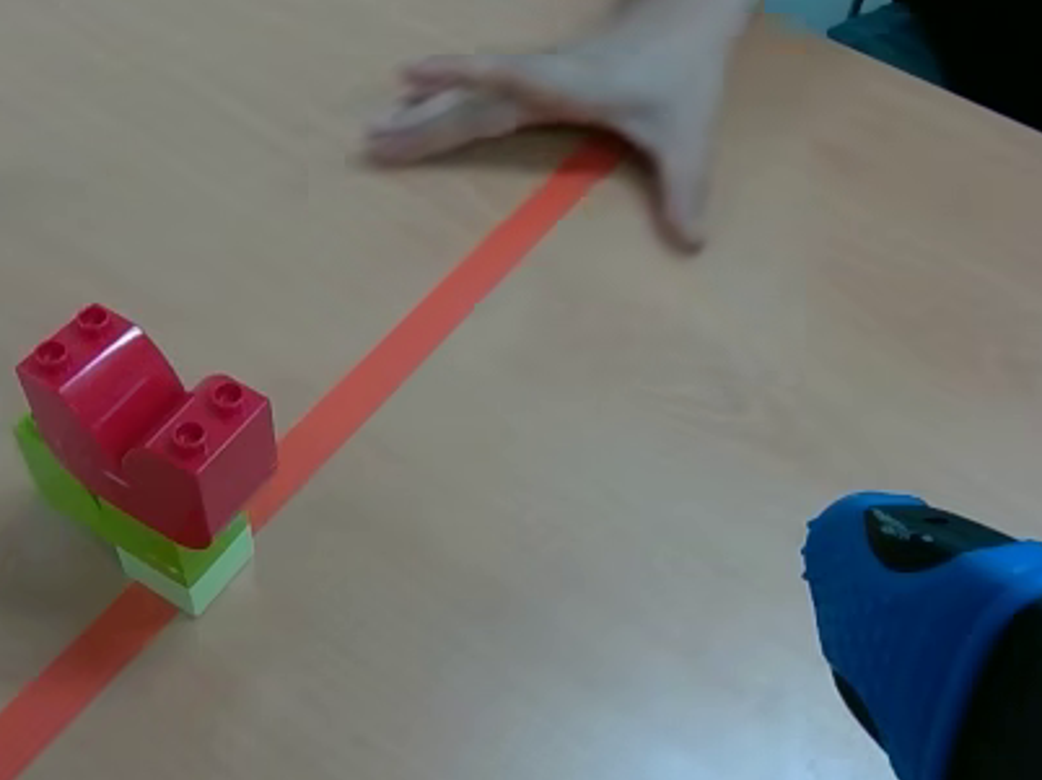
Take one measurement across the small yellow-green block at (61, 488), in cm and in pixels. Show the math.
Physical size ≈ 4.3 cm
Edges: (15, 430), (98, 533)
Size in pixels = √((98 − 15)² + (533 − 430)²) = 132 px
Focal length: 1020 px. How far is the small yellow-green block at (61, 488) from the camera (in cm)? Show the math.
Distance from the camera = focal length × physical size / size in pixels = 1020 × 4.3 / 132 = 33.2 cm
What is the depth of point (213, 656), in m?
0.34
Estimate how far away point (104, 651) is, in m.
0.34
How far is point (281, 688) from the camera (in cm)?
34.1
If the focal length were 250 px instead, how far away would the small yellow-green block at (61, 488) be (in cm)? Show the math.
Distance from the camera = focal length × physical size / size in pixels = 250 × 4.3 / 132 = 8.1 cm
